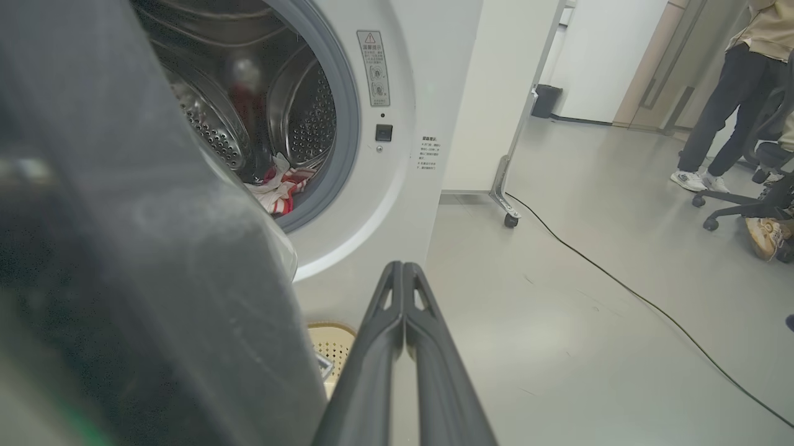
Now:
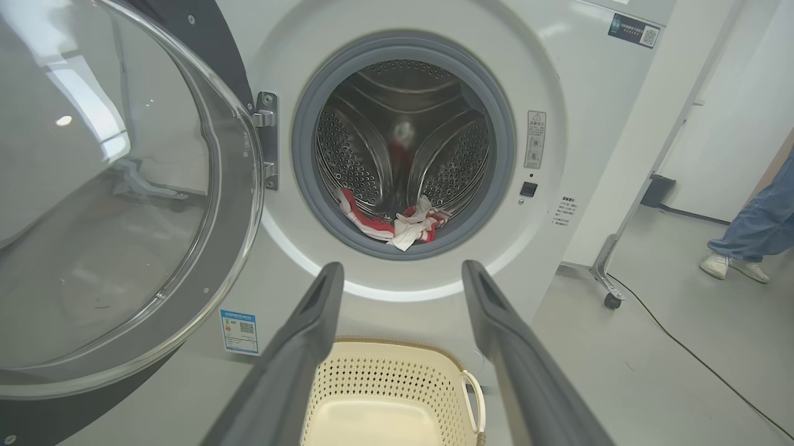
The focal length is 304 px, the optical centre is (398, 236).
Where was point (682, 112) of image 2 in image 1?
[555, 18]
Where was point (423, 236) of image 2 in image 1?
[278, 208]
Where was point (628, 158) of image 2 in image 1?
[510, 75]
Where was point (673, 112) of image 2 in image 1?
[547, 18]
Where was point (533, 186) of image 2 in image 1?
[388, 128]
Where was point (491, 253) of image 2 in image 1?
[364, 212]
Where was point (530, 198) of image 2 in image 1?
[387, 143]
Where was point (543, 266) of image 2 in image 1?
[421, 215]
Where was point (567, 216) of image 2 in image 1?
[432, 158]
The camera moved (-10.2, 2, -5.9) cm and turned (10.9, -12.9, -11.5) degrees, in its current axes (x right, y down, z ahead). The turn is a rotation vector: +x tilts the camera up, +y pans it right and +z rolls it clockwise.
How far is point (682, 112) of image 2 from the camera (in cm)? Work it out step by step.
Match in image 1: (555, 18)
Lens distortion: too large to triangulate
Depth ≈ 82.0 cm
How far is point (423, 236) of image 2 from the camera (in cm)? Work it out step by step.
Match in image 1: (278, 208)
Lens distortion: small
With the camera's turn undone = (278, 208) rotated by (-10.9, 12.9, 11.5) degrees = (354, 250)
Parallax in x = 354 - 423 = -69 px
Pixels from centre = 354 - 398 = -44 px
Depth = (focal length × move right - pixels from centre × move ahead) / parallax = (304 × (-10.2) - (-44) × (-5.9)) / (-69) = (-3100.8 - 259.6) / (-69) = -3360.4 / (-69) = 48.7 cm
